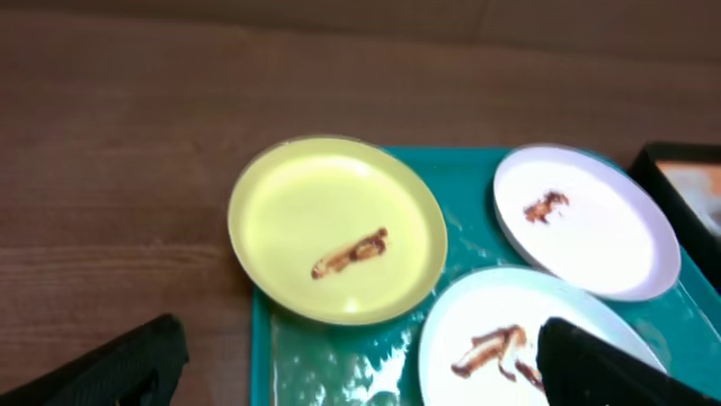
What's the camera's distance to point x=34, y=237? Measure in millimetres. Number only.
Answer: 292
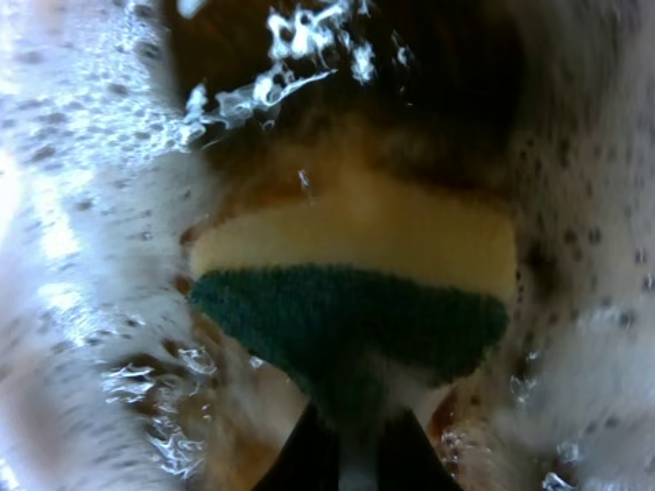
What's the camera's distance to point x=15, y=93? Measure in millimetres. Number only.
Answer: 77
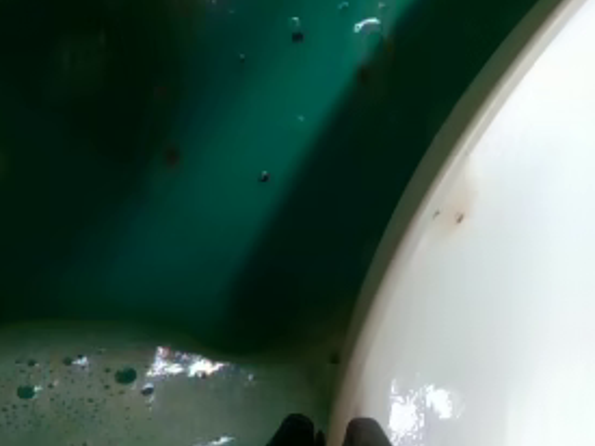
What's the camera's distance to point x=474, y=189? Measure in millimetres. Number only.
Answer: 91
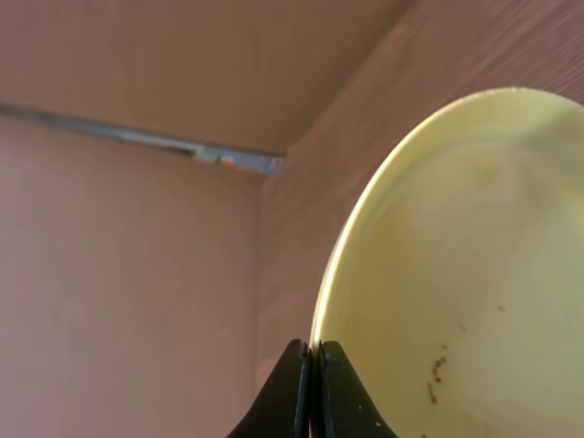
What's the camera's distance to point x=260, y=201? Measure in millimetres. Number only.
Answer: 890
